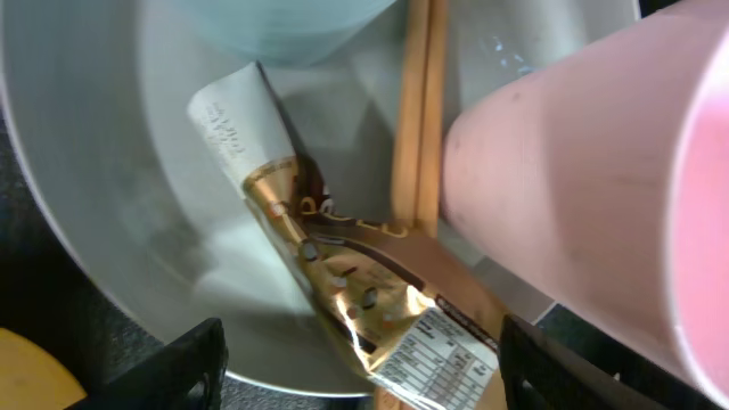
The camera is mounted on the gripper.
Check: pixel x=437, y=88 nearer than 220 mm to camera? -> yes
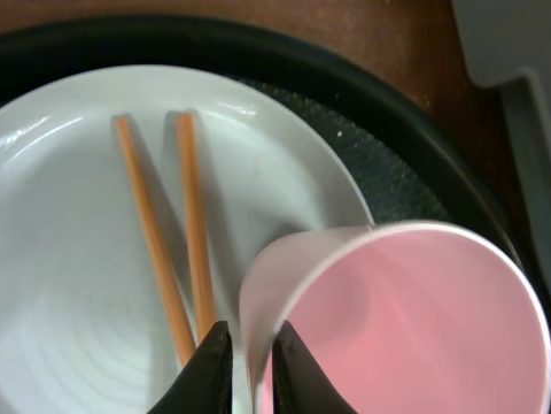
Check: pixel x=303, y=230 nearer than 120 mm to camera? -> no
